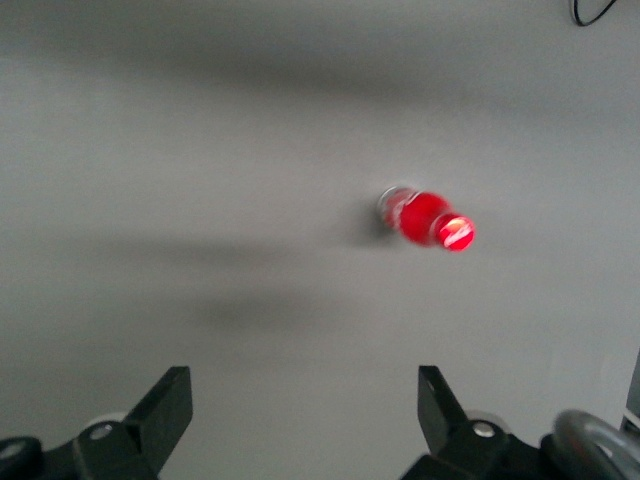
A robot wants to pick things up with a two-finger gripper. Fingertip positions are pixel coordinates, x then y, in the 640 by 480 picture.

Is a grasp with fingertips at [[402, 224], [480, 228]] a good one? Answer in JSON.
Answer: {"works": true}

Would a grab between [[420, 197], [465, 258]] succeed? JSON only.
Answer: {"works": true}

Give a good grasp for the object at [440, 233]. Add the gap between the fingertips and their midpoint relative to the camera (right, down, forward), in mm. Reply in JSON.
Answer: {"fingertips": [[423, 255], [448, 196]], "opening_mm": 52, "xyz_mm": [92, -11, 317]}

